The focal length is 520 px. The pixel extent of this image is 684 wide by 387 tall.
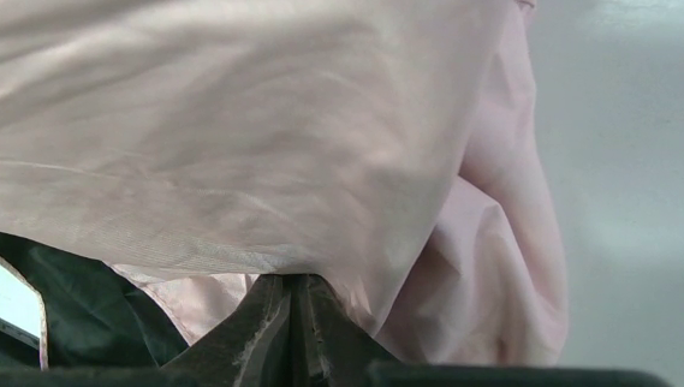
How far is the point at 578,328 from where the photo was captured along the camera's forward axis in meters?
0.125

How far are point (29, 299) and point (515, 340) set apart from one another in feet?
0.670

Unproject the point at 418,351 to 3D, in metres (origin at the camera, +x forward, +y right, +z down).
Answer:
(0.131, 0.019, 0.040)

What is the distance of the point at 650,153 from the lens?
0.112 metres

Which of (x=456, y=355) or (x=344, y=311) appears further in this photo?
(x=456, y=355)

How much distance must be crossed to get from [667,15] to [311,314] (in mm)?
91

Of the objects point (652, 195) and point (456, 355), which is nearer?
point (652, 195)

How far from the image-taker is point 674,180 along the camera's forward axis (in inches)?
4.37

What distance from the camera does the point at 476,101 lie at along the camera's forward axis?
118 mm

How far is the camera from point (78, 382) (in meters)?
0.031

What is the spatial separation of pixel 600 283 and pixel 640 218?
0.055 feet

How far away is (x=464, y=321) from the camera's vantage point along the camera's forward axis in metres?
0.130

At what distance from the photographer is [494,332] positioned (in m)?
0.134

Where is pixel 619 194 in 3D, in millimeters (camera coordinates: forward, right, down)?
(116, 59, 0)

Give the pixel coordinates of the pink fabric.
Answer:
(192,118)

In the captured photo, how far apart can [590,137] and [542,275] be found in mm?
33

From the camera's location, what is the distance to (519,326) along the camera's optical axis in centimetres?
12.9
